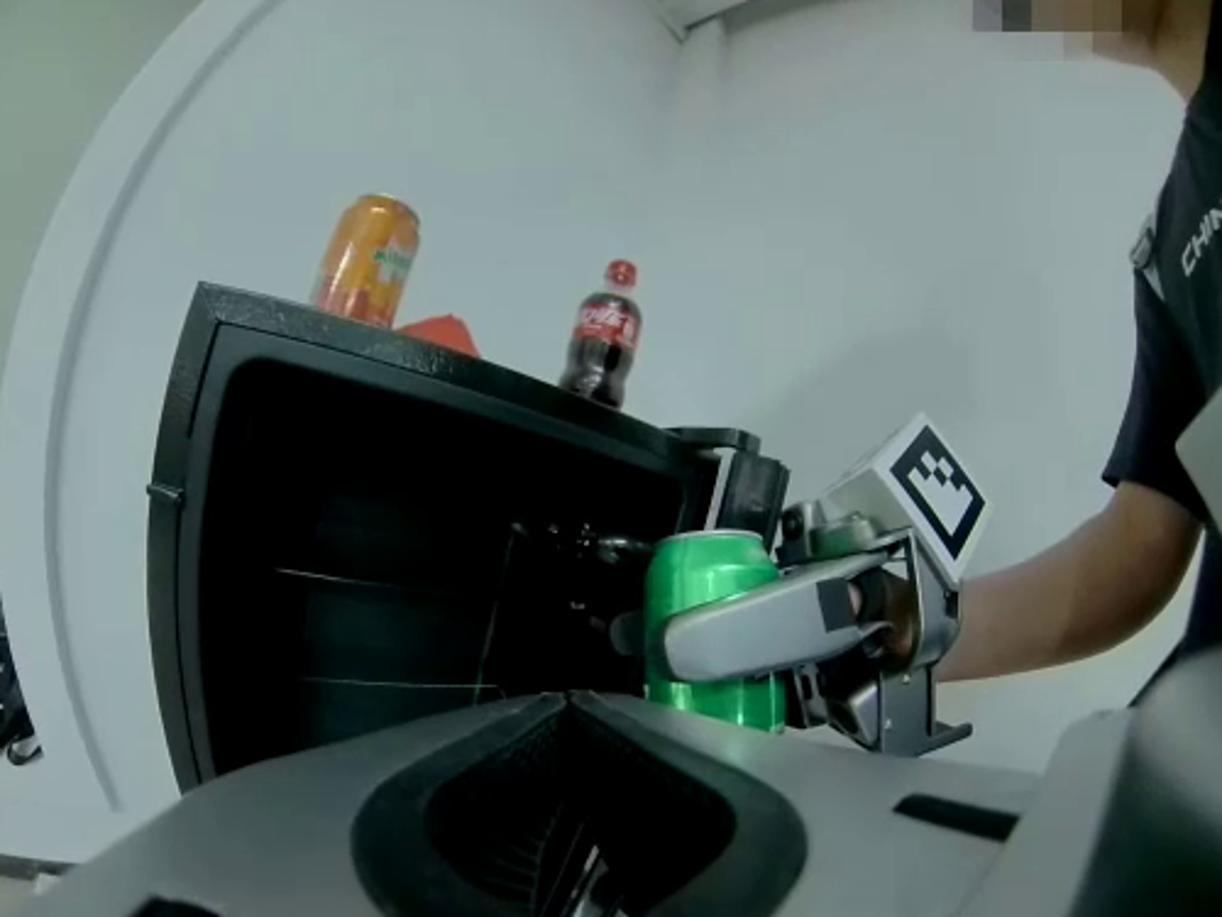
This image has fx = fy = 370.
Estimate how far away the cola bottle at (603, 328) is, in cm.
33.0
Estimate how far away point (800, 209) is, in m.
0.576
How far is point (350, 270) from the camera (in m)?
0.209
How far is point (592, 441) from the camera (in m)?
0.255
